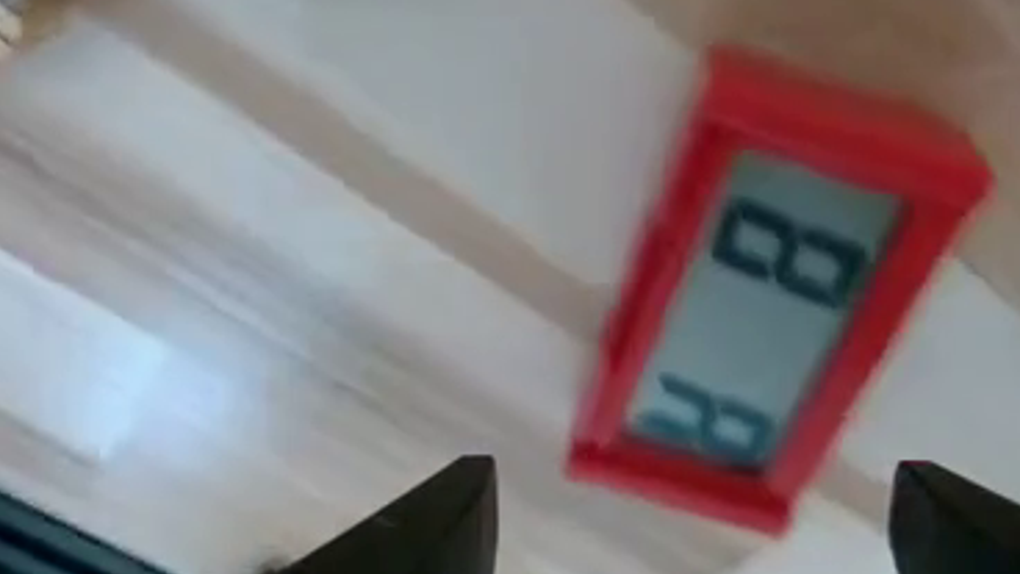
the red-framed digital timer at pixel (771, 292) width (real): 1.4 inches
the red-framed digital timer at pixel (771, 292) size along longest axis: 2.5 inches
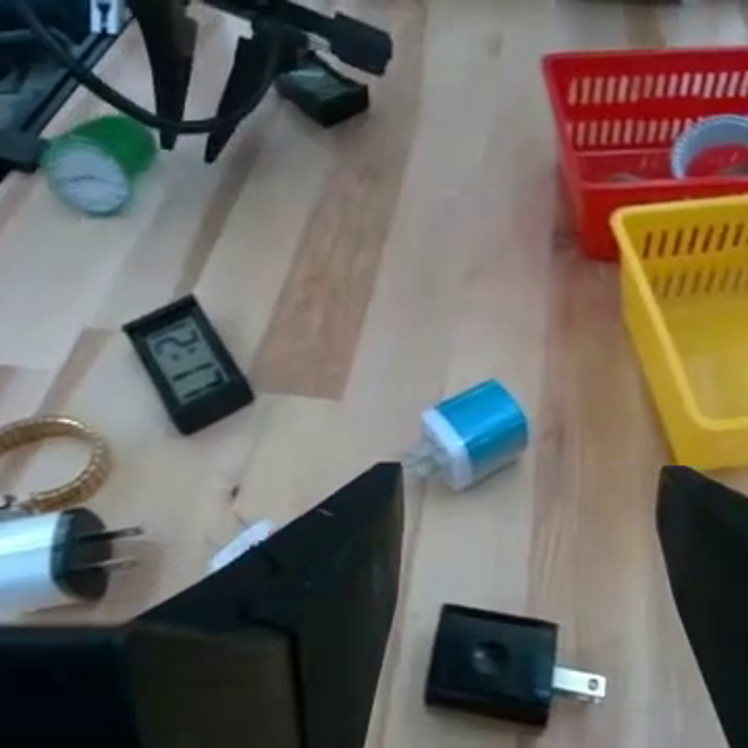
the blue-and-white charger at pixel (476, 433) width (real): 1.9 inches
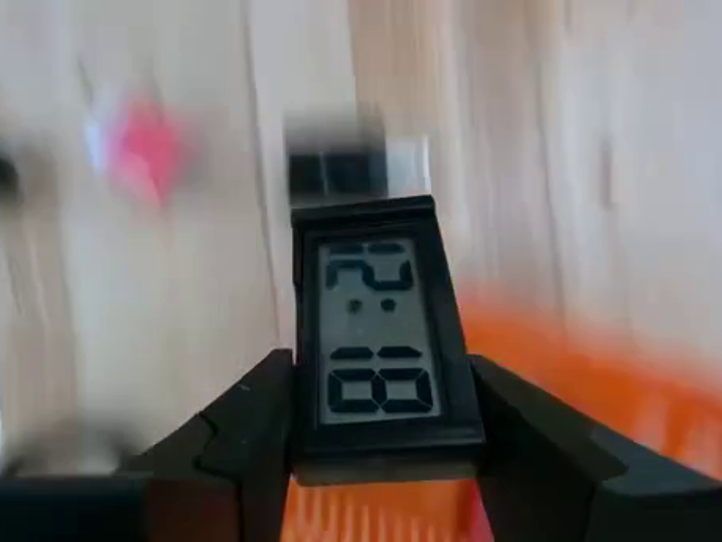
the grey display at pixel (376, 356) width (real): 1.2 inches
